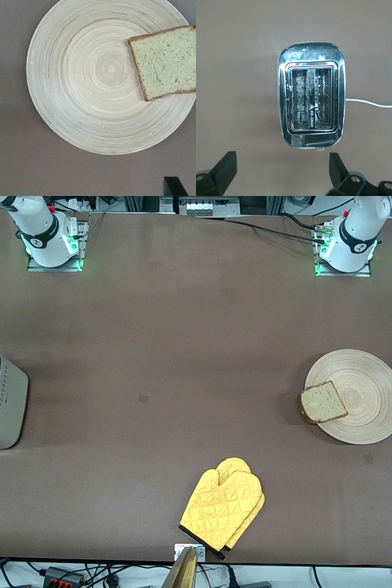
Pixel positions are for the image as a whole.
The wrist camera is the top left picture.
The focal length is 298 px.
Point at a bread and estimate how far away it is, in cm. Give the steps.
Position in the image: (177, 62)
Edge pixels: (171, 28), (185, 93)
Apparent size = √((185 - 171)² + (93 - 28)²) = 66 px
Real size ≈ 11.1 cm
Distance from the camera = focal length · real size / apparent size = 298 · 11.1 / 66 = 50.1 cm
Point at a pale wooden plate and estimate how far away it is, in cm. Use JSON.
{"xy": [78, 76], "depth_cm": 54.4}
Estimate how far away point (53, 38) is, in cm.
51.9
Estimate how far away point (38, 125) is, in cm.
57.3
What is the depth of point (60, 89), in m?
0.54
